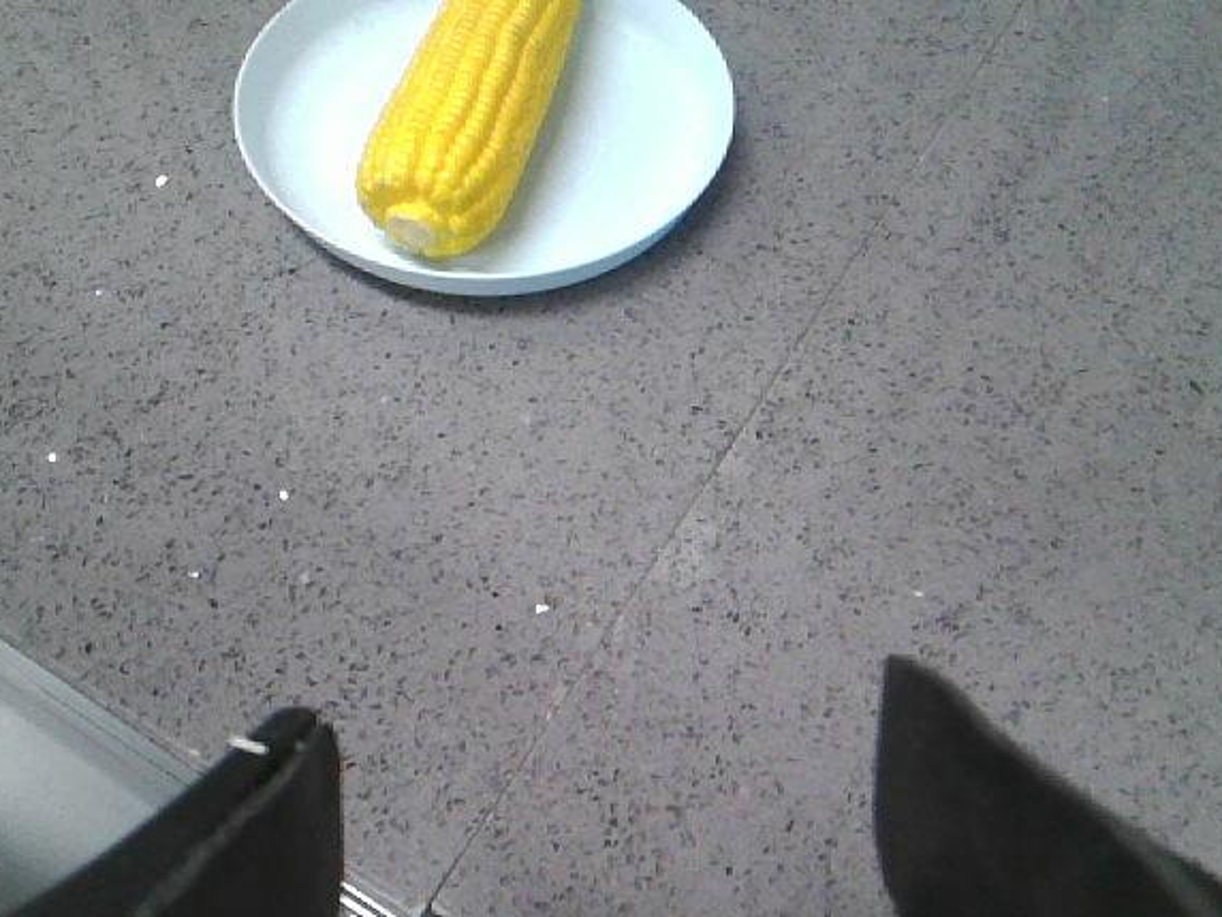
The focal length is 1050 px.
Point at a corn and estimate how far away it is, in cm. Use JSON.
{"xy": [451, 144], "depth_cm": 34.3}
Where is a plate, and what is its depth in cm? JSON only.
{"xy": [635, 137], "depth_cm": 40.8}
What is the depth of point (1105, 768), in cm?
29.1
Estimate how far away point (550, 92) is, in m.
0.387
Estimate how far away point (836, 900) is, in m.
0.270
